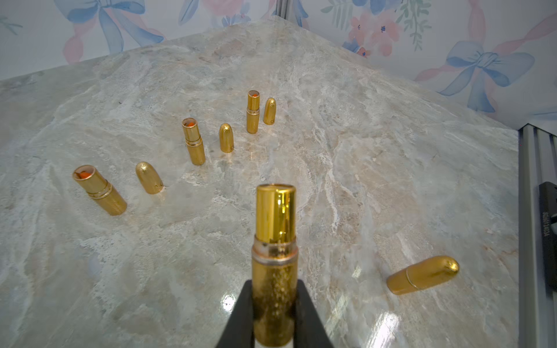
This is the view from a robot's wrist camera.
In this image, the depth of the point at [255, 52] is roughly 47.1 centimeters.
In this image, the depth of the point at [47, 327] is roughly 15.3 centimeters.
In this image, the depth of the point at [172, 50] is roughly 42.3 centimeters.
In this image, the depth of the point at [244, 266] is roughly 19.8 centimeters.
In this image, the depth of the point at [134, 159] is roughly 25.4 centimeters.
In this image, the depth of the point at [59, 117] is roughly 27.7 centimeters.
